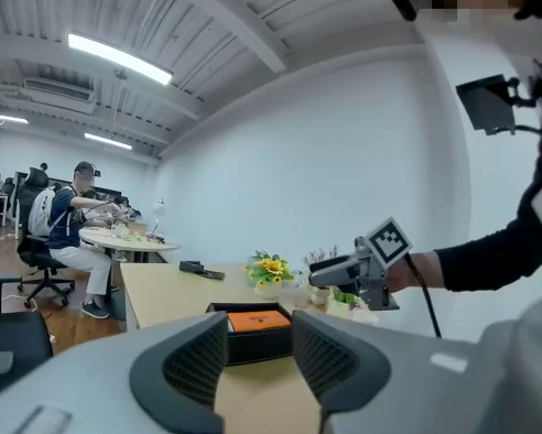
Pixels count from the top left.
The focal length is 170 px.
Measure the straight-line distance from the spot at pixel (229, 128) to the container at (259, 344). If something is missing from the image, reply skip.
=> distance from the spot at pixel (229, 128) to the container at (259, 344) is roughly 2.48 m
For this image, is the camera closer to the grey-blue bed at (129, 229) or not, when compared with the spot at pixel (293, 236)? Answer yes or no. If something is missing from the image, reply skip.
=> skip
